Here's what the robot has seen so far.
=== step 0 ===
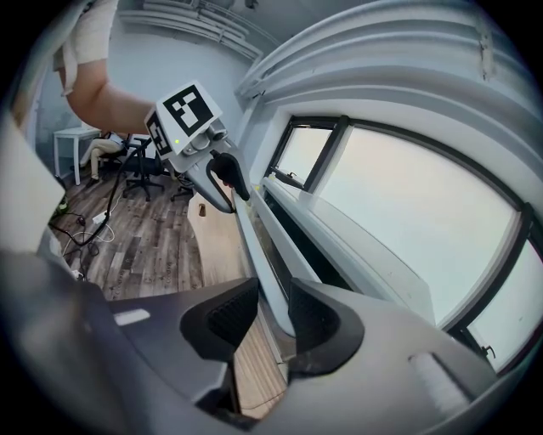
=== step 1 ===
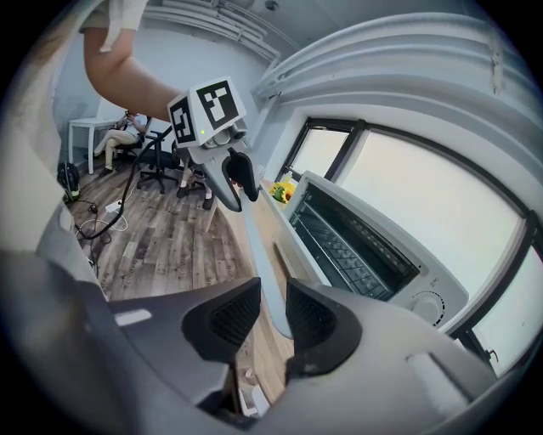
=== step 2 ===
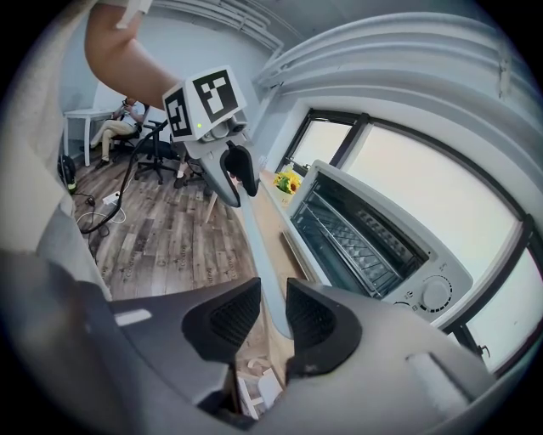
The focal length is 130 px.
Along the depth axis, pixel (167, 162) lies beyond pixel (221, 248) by 60.3 cm.
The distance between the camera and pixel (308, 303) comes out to 7.3 cm.
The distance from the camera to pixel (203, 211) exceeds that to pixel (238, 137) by 127.3 cm.
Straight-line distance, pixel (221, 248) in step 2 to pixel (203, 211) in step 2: 58.5 cm.
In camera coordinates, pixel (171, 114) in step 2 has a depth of 10.5 cm.
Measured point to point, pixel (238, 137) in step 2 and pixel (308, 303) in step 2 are 22.6 cm apart.
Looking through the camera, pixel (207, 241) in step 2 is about 114.1 cm away.
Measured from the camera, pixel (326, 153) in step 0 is 114.7 cm away.
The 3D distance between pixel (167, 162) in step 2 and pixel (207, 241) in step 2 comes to 179.1 cm.
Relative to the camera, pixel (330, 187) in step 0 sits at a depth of 117.3 cm.
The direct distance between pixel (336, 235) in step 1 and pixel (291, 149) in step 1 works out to 194.7 cm.
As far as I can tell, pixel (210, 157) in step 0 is 17.5 cm from the camera.
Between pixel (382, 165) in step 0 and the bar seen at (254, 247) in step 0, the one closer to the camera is the bar seen at (254, 247) in step 0.
